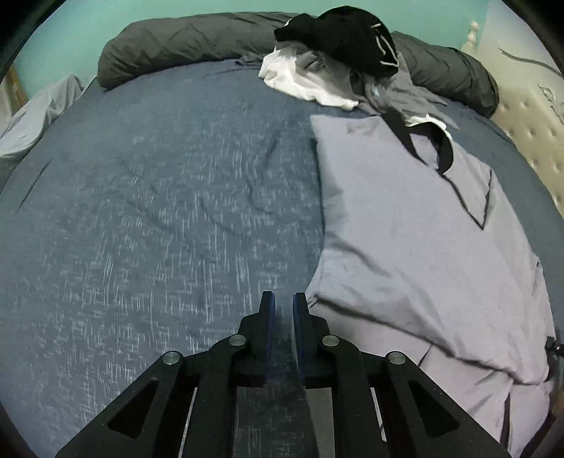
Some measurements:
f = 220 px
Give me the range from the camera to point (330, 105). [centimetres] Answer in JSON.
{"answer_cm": 36.1}
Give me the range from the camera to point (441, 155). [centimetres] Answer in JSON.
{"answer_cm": 29.2}
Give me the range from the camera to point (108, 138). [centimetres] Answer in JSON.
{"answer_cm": 28.0}
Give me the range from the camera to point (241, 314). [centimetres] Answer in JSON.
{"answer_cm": 16.2}
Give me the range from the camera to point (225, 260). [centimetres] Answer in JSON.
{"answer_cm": 18.3}
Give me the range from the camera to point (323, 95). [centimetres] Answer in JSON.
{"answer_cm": 36.8}
